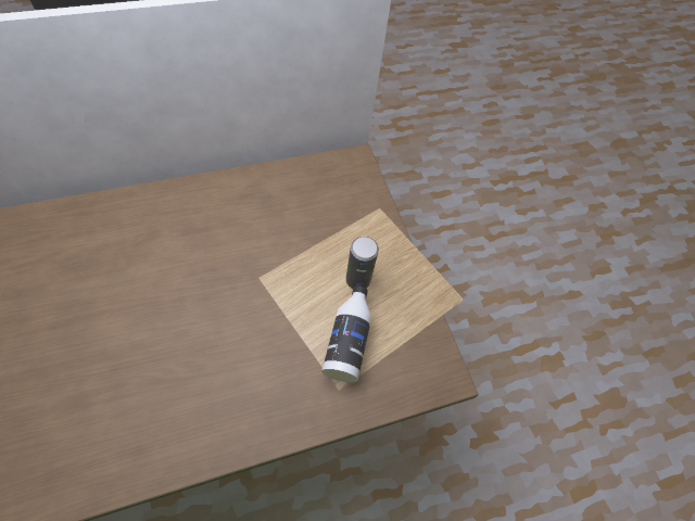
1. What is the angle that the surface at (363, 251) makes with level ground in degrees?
1 deg.
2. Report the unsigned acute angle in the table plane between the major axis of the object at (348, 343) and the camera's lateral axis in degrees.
77 deg.
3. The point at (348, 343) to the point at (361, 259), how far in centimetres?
15.3 cm.
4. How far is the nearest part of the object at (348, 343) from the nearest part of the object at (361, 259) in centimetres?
1.1 cm.
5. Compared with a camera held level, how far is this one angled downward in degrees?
60 deg.
